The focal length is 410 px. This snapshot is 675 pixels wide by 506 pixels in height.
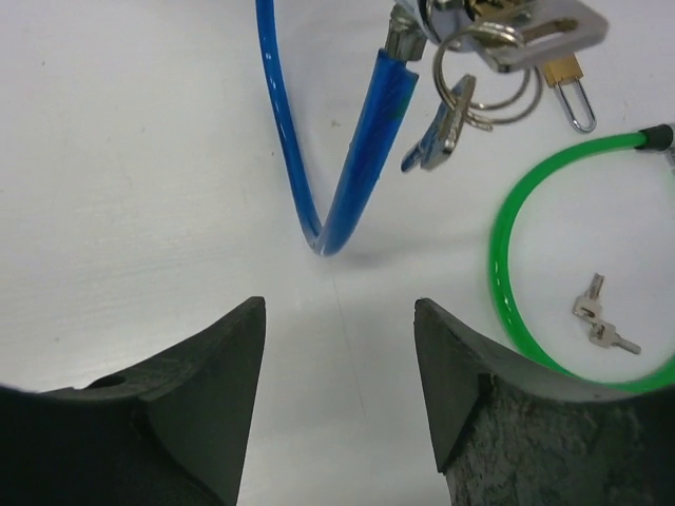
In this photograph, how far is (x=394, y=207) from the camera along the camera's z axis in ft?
0.981

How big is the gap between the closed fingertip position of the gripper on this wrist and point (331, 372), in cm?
12.8

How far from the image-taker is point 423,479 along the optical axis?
259mm

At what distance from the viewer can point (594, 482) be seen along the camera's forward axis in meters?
0.049

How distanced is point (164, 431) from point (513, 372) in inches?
2.55

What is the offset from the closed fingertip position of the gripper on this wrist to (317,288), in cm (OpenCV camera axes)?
(-1.5, 0.2, 12.7)

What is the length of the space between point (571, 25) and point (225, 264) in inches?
9.26

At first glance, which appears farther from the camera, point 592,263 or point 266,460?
point 592,263

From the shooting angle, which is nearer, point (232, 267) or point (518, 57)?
point (518, 57)

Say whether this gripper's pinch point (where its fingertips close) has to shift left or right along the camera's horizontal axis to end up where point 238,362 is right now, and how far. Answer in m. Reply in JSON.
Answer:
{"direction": "left", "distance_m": 0.027}

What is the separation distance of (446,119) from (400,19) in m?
0.026

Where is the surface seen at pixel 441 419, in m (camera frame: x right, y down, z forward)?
(0.027, 0.043, 0.110)

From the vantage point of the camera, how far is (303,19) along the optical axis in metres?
0.324

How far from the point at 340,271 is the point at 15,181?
216mm

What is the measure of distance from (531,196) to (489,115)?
0.074 metres

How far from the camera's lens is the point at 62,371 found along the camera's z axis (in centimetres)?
24.0

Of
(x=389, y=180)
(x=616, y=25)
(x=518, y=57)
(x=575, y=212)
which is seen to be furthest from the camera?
(x=616, y=25)

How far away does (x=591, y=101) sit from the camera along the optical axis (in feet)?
1.158

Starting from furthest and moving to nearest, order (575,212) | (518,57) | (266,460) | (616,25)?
(616,25) → (575,212) → (266,460) → (518,57)

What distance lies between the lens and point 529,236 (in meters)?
0.312

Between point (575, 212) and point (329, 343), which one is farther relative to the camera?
point (575, 212)

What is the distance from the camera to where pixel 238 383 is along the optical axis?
0.112 metres

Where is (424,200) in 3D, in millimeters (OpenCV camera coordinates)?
(61, -42, 304)

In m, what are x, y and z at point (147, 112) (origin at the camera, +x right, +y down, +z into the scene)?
(-0.135, -0.102, 0.285)

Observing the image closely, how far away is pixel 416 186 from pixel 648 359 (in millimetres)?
216

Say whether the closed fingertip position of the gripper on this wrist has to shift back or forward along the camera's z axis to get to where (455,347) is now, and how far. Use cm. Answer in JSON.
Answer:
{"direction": "back", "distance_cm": 5.2}

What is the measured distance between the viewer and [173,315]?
25.7cm
